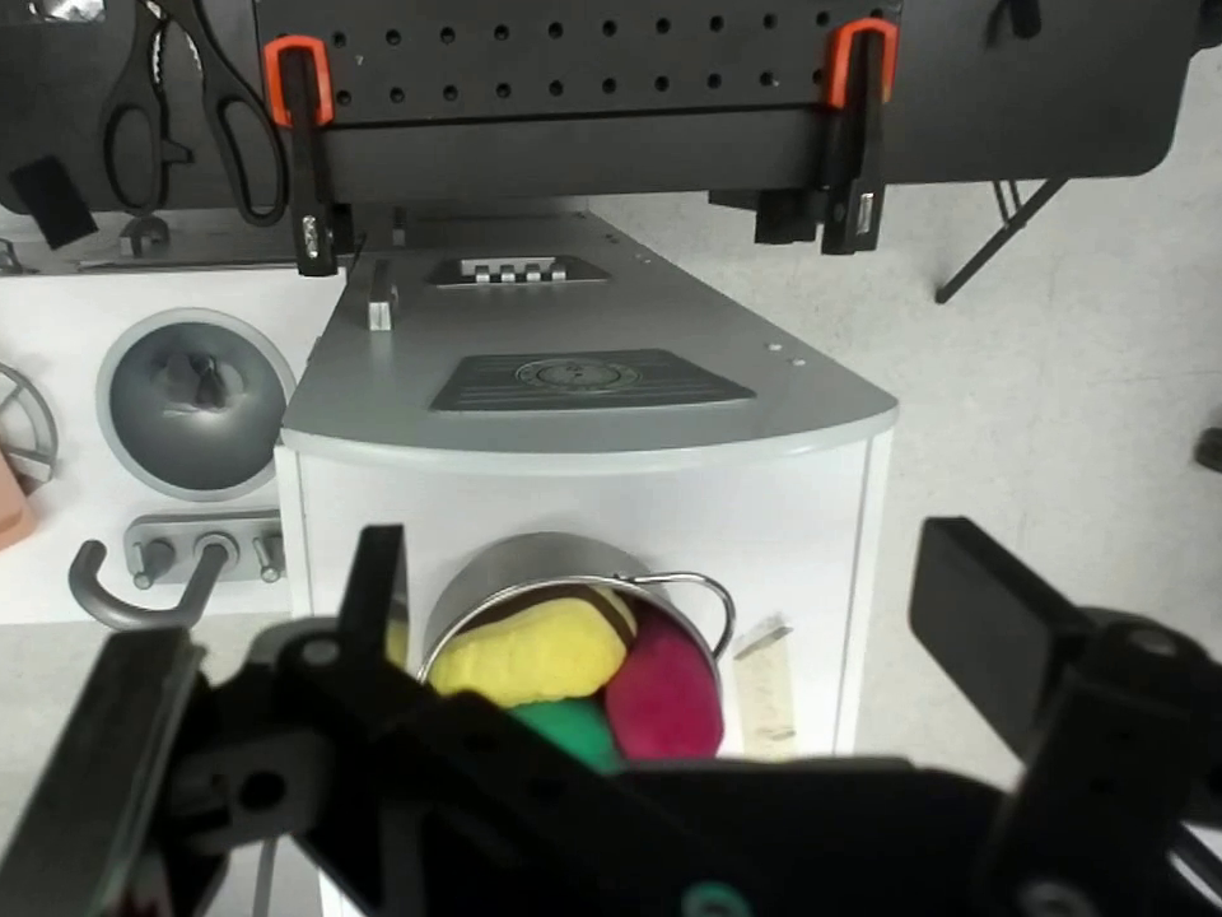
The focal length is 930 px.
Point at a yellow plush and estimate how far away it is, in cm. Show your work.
Position in the image: (540, 651)
Opposite edges: (435, 660), (635, 631)
Span in the image = sqrt((635 - 435)**2 + (660 - 631)**2) = 202 px
True span ~ 7.9 cm
Distance from the camera = focal length * true span / span in the image = 930 * 7.9 / 202 = 36.4 cm
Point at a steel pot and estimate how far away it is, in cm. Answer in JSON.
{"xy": [551, 558], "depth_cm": 37.5}
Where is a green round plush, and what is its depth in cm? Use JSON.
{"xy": [568, 715], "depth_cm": 36.0}
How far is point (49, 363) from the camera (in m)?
0.734
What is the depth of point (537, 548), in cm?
38.5
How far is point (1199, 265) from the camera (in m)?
1.184
